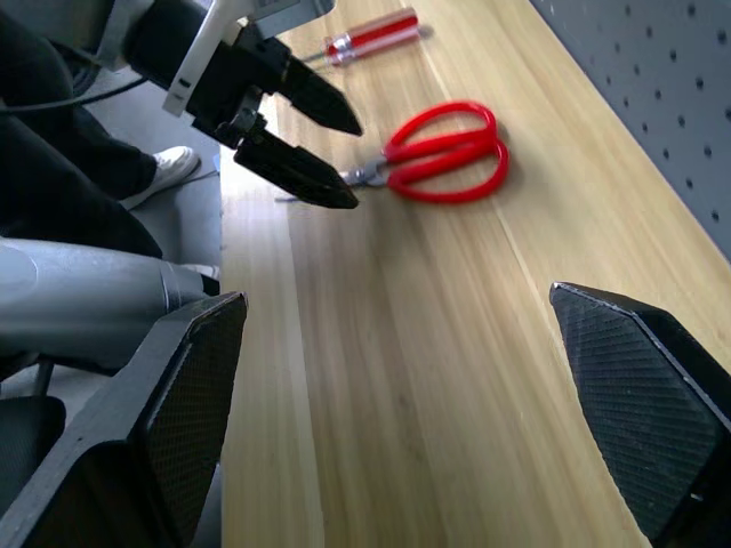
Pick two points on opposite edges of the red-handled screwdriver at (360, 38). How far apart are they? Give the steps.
Physical size ≈ 2.6 cm
Edge pixels: (356, 26), (366, 54)
Size in the image = sqrt((366 - 356)^2 + (54 - 26)^2) = 30 px
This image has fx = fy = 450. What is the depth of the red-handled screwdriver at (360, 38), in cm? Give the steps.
Depth = focal length * physical size / size in the image = 450 * 2.6 / 30 = 39.0 cm
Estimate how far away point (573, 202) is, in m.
0.28
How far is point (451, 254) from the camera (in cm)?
28.1
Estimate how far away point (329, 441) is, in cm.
24.0
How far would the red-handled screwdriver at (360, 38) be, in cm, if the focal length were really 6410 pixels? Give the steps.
Depth = focal length * physical size / size in the image = 6410 * 2.6 / 30 = 555.5 cm
